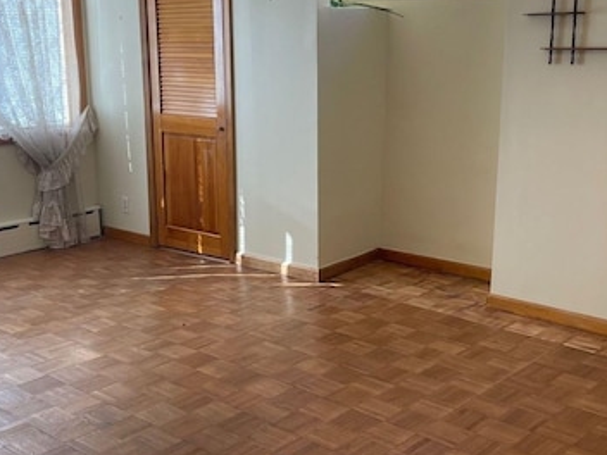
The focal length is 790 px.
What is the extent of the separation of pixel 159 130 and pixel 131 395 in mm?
2532

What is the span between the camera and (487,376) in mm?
3473

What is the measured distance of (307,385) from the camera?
3.38 meters

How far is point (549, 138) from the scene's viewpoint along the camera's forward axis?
3909mm

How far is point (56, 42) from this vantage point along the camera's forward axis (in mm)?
5437

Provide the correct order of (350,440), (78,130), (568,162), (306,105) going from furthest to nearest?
(78,130)
(306,105)
(568,162)
(350,440)

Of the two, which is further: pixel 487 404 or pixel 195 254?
pixel 195 254

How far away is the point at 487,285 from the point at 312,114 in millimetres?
1442

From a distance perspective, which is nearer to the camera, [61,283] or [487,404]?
[487,404]

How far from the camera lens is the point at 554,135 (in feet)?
12.8

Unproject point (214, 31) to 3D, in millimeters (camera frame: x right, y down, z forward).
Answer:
(-560, -1233, 4928)

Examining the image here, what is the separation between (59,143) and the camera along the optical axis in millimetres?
5480

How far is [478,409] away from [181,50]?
3101 millimetres

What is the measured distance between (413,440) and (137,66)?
11.4 ft

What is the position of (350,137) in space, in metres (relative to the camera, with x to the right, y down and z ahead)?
(0.29, -0.55, 4.83)

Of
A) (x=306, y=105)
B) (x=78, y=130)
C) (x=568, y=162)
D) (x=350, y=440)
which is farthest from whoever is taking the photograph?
(x=78, y=130)

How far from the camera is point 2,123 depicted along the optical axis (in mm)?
5152

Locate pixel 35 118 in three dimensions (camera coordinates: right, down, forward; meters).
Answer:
(-1.83, -0.75, 5.33)

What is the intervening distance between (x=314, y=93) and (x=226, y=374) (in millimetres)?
1812

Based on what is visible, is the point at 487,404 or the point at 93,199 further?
the point at 93,199

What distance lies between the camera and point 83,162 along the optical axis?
5772 millimetres

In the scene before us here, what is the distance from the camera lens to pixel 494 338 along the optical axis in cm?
390

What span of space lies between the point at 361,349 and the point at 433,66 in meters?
1.93
